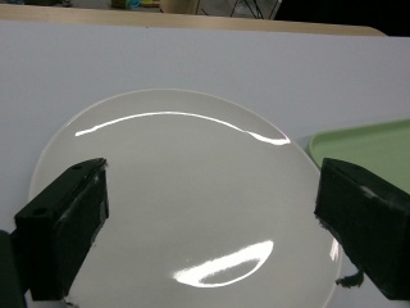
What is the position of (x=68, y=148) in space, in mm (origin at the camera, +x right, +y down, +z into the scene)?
(-95, -4, 187)

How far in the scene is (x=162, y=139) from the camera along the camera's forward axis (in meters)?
0.218

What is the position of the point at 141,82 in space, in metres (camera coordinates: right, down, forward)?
(-0.061, -0.068, 0.261)

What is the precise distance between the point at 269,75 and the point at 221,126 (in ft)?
0.447

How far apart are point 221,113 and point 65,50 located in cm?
16.2

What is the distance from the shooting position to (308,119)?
0.297 m

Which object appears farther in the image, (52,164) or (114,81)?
(114,81)

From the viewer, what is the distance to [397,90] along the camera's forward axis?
42.5cm

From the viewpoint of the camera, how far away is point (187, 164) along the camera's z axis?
208 millimetres

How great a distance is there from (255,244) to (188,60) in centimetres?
21.8

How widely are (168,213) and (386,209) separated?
0.417 ft

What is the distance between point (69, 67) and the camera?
0.805 feet

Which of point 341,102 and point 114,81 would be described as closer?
point 114,81

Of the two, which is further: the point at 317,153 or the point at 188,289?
the point at 317,153

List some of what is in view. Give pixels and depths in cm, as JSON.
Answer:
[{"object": "plate", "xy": [181, 193], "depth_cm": 18.9}, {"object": "tray", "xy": [395, 144], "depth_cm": 30.9}]

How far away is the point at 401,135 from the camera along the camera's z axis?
32.7cm

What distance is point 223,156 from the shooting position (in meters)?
0.225

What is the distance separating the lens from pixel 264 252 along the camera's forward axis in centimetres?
17.5
